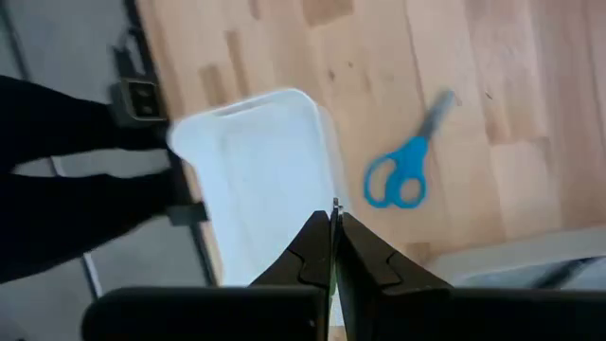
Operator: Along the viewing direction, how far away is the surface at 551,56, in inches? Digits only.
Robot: 9.5
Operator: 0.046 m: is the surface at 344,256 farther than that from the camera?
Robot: yes
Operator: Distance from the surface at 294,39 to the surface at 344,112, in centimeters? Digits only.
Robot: 8.7
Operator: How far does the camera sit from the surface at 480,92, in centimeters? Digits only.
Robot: 26.1
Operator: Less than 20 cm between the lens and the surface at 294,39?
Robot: no
